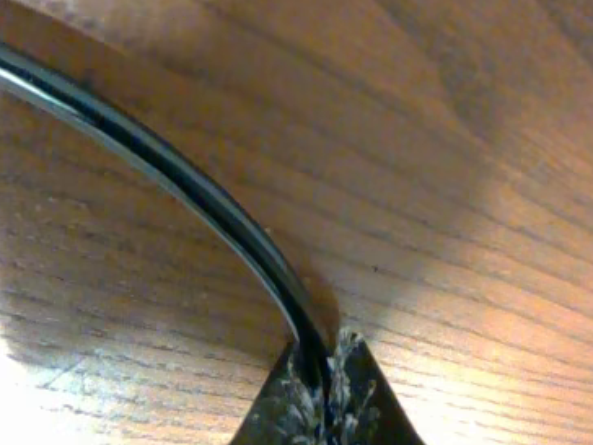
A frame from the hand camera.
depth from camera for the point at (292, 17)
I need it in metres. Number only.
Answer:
0.070
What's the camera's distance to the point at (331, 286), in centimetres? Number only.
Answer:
9.2
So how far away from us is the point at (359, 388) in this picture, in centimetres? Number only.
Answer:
7.4
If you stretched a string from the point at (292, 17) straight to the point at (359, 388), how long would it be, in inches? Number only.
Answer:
2.0
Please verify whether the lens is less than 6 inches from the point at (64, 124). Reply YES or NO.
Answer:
YES
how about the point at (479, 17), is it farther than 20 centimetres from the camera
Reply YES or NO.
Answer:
NO
